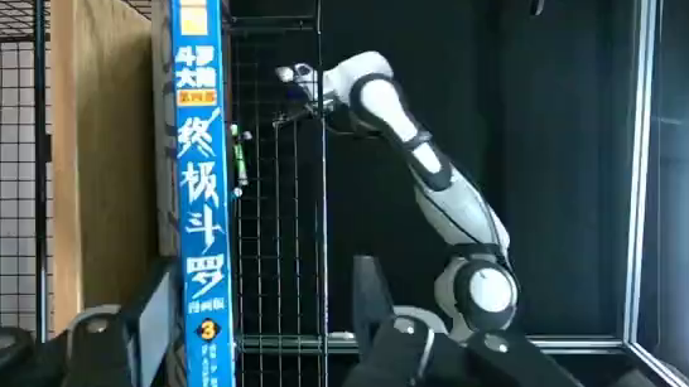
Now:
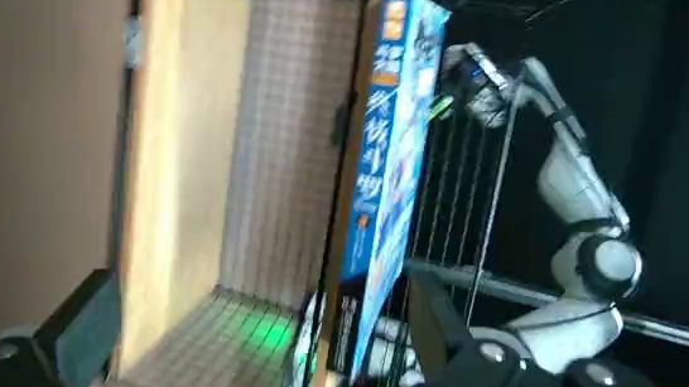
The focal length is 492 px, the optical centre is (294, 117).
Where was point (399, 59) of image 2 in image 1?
moved
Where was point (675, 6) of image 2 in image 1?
[474, 44]
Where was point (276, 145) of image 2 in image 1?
hidden
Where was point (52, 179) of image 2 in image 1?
out of view
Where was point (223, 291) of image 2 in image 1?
out of view
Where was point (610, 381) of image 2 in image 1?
on the gripper
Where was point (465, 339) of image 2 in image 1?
on the gripper
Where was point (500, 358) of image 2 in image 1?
on the gripper
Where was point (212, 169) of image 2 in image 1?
out of view
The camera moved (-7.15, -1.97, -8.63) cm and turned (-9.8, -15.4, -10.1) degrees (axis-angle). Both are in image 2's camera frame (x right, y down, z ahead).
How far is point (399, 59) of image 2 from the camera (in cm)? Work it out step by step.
Same point in image 1: it moved, so can't triangulate
Depth by eye ≈ 24.9 cm
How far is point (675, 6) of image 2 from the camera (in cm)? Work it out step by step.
Same point in image 1: (474, 44)
Lens distortion: small
Corrected for the turn = (474, 44) rotated by (9.8, 15.4, 10.1) degrees = (677, -11)
Shift in y = -11 − 6 = -17 px
Pixels from centre = -11 − 117 = -128 px
Depth = (focal length × move down − pixels from centre × move ahead) ÷ shift = (492 × (-1.97) − (-128) × (-8.63)) ÷ (-17) = (-969.24 − 1104.64) ÷ (-17) = -2073.88 ÷ (-17) = 122.0 cm
